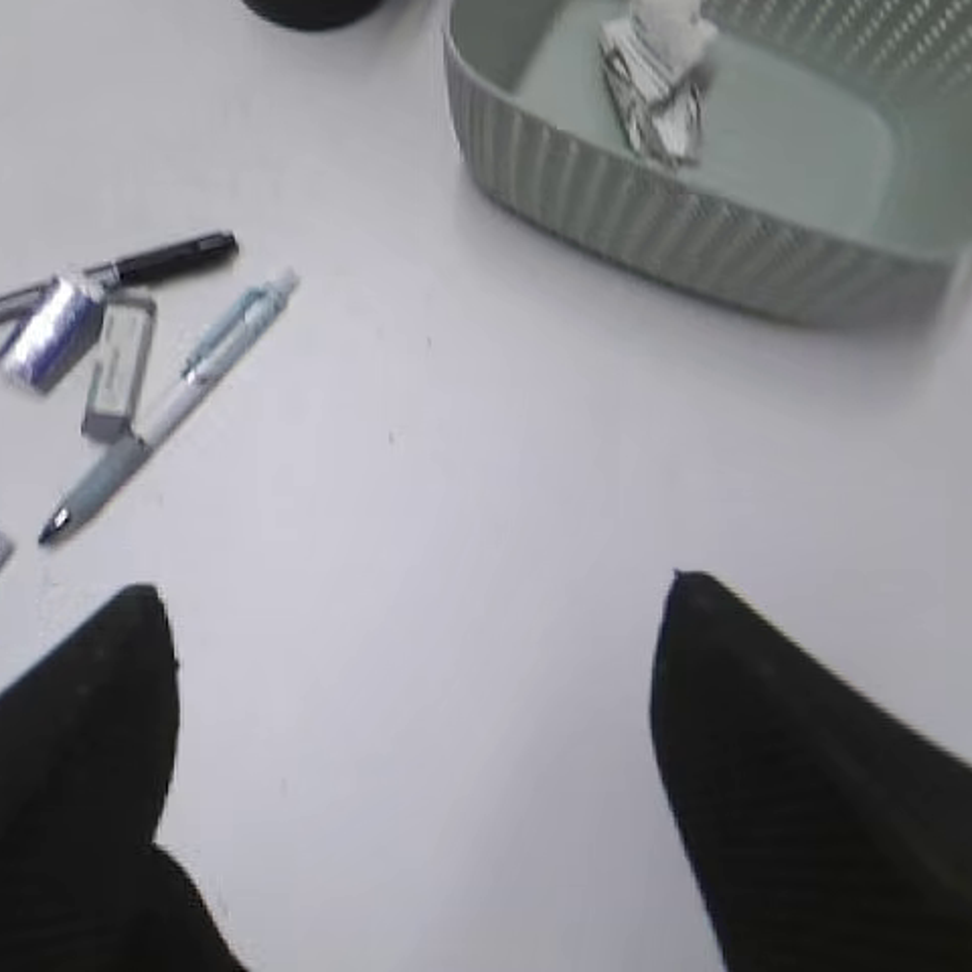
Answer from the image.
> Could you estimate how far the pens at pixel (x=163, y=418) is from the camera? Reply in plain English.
About 0.384 m.
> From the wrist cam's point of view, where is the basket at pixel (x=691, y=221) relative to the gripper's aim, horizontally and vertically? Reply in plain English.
0.097 m right and 0.003 m up, then it's aligned.
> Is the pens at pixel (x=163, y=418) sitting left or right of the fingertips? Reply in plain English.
Hmm, left.
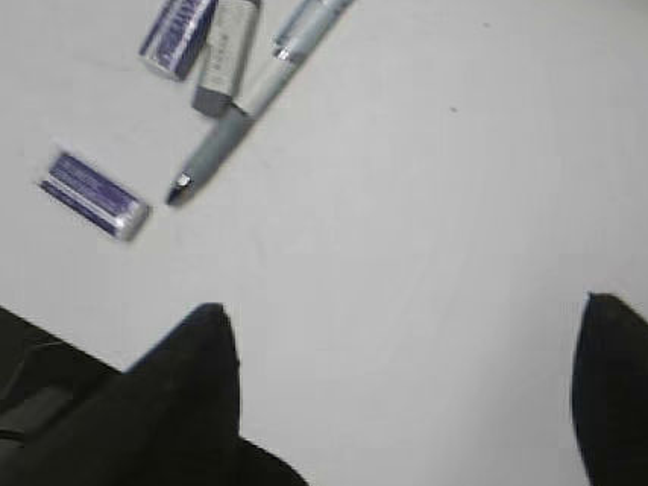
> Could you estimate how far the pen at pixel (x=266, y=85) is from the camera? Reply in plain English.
About 0.338 m.
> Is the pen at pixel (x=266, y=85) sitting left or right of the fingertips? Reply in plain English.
Hmm, left.
